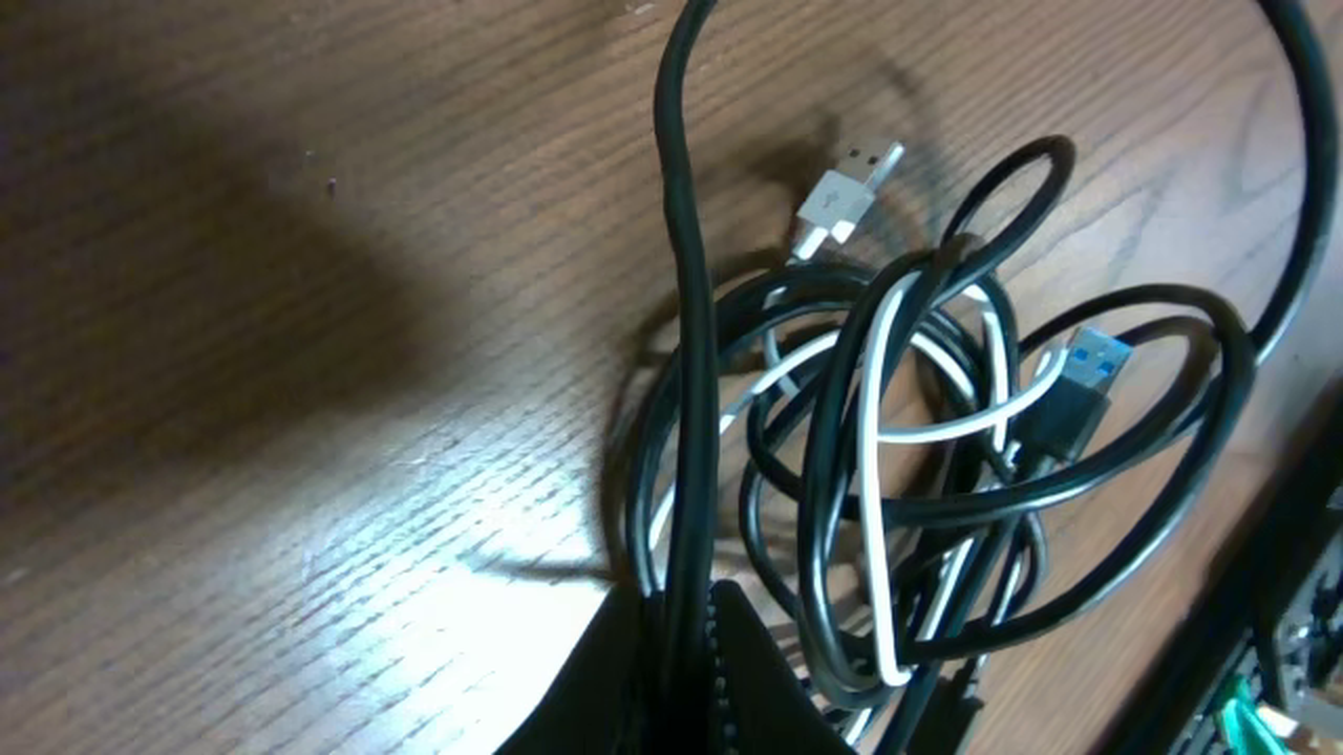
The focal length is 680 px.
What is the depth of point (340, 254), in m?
0.118
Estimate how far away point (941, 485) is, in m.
0.205
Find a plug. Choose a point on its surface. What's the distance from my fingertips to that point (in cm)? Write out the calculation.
Where the fingertips would meet: at (669, 619), depth: about 9.5 cm
Plug: at (842, 198), depth: about 16.3 cm
Forward = object depth - fingertip depth = 16.3 - 9.5 = 6.8 cm
Right of the fingertips: about 4.1 cm
Down from the fingertips: about -7.7 cm
Straight-line distance = sqrt(forward^2 + right^2 + down^2) = sqrt(6.8^2 + 4.1^2 + (-7.7)^2) = 11.1 cm
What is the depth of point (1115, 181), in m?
0.239
